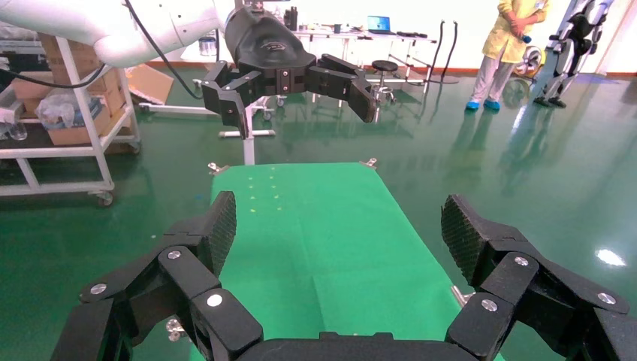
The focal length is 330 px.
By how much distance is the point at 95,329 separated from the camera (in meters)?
0.074

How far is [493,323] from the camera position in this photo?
3.04 inches

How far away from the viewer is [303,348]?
0.225 feet

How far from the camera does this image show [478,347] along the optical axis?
71 mm

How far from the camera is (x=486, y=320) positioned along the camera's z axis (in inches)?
3.07

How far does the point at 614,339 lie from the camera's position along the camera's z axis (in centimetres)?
7.6

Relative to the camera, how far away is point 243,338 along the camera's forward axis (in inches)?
2.84
